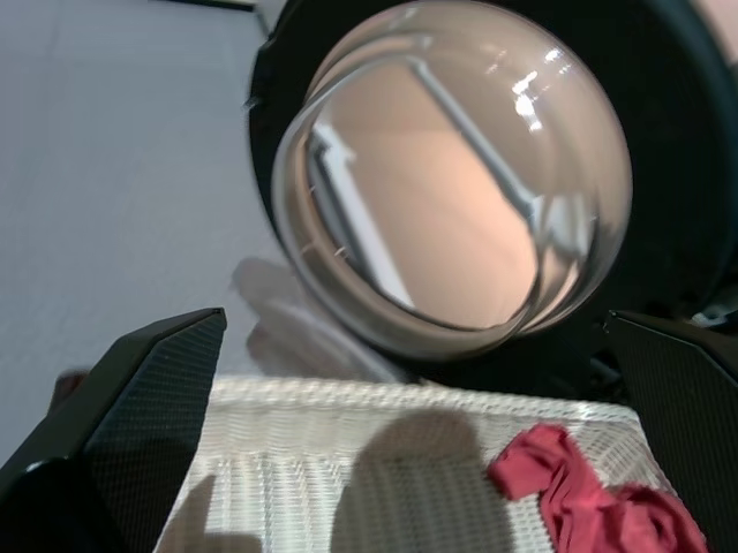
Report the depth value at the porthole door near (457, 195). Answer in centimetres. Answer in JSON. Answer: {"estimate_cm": 36.0}
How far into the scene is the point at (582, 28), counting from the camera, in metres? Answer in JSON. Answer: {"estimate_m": 0.263}
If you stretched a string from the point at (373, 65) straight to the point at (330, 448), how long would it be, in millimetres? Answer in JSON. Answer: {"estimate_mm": 283}
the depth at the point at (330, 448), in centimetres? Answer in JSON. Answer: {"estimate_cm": 32.9}
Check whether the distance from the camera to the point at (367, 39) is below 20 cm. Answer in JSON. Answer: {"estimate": false}
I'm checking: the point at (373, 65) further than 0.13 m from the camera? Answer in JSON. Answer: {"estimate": true}
